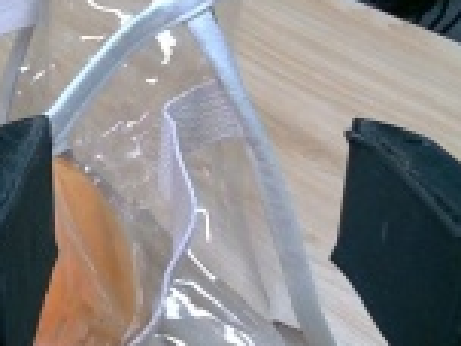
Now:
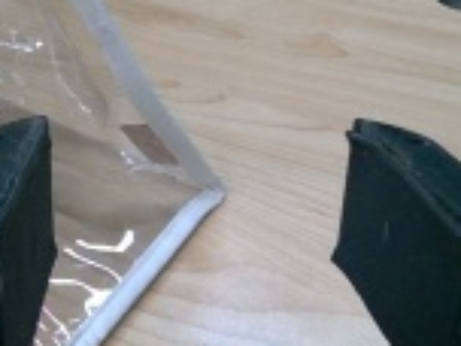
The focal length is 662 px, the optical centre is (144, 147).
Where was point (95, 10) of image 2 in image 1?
[291, 237]
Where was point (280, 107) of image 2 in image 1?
hidden
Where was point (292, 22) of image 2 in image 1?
hidden
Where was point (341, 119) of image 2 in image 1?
out of view
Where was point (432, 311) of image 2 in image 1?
on the gripper
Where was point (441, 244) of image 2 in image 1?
on the gripper
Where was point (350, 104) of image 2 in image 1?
out of view
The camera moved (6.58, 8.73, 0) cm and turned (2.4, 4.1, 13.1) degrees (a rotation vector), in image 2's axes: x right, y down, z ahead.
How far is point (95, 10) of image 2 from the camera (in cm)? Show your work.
In image 1: (291, 237)
Lens distortion: small
With the camera's turn undone = (291, 237) rotated by (-2.4, -4.1, -13.1) degrees = (263, 234)
Shift in y = 234 - 10 = 224 px
Pixels from centre = 234 - 147 = 87 px
Depth = (focal length · move down - pixels from centre · move ahead) / shift = (662 · 8.73 - 87 · 0) / 224 = (5779.26 - 0) / 224 = 5779.26 / 224 = 25.8 cm
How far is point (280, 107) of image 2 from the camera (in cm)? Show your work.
In image 1: hidden, so can't triangulate
Depth by eye ≈ 36.3 cm
